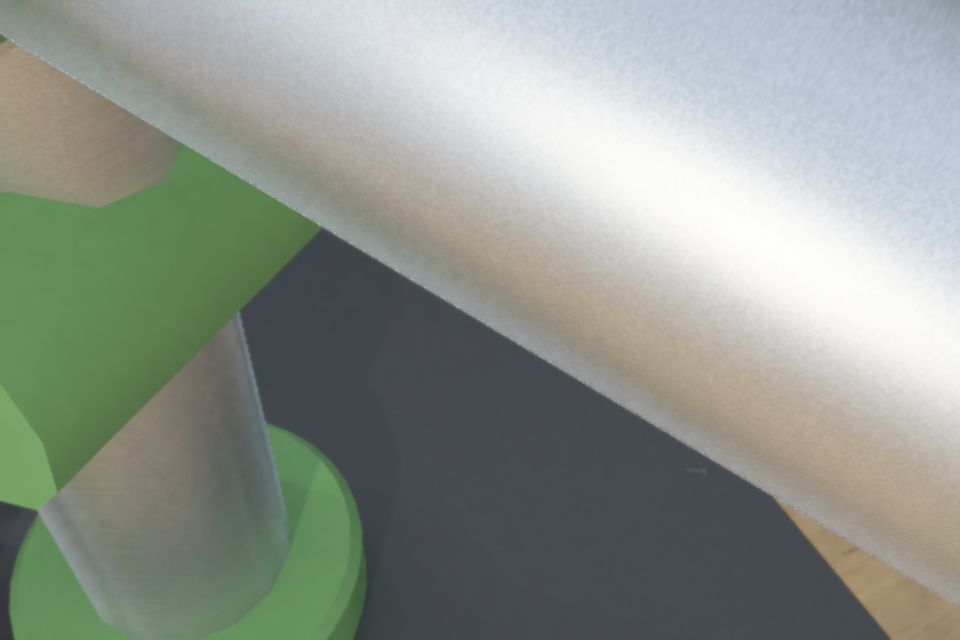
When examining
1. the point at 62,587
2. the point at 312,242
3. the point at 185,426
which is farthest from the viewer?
the point at 312,242

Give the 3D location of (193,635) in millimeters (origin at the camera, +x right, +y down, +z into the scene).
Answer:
(-99, 109, 330)

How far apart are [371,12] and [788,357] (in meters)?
0.06

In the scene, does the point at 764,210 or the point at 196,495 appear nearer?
the point at 764,210

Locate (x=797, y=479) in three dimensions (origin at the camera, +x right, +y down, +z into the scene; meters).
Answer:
(0.040, 0.020, 0.121)

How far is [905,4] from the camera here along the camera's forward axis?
10.5 cm

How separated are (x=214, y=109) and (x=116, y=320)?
9.1cm

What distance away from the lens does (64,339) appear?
0.19 metres

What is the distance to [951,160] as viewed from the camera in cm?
10.0

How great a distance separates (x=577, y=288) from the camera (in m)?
0.12

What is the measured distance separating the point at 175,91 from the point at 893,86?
89 mm

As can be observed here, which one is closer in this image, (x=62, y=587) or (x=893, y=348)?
(x=893, y=348)

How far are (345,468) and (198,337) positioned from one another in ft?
0.66

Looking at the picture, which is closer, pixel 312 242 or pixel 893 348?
pixel 893 348

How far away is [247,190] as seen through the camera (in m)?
0.23

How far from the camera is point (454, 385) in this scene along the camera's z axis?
45.9cm

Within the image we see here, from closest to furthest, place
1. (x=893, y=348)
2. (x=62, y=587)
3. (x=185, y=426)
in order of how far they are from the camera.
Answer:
(x=893, y=348), (x=185, y=426), (x=62, y=587)

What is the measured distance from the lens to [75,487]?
0.26 metres

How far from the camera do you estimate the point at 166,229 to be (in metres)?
0.21

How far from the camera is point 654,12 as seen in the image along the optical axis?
10.3 cm

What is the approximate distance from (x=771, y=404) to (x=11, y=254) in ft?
0.48

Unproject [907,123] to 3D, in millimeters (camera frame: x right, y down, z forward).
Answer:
(45, -21, 101)

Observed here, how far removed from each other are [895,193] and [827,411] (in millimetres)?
26
